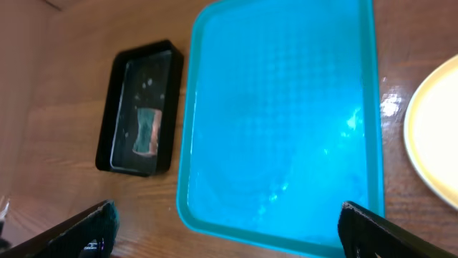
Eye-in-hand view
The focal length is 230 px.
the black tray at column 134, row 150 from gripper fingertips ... 43.0 cm
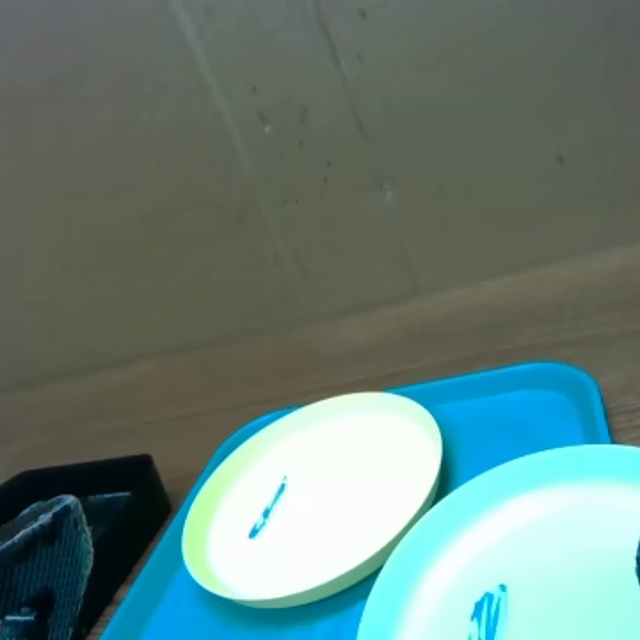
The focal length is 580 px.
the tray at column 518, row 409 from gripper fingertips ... 32.2 cm
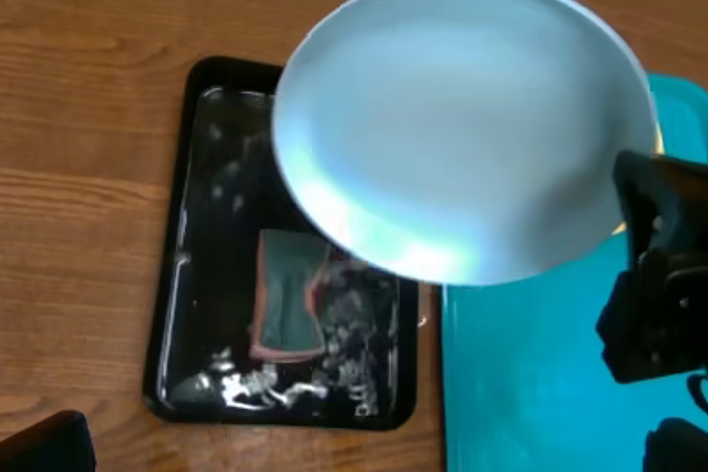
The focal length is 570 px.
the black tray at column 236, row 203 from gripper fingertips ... 36.6 cm
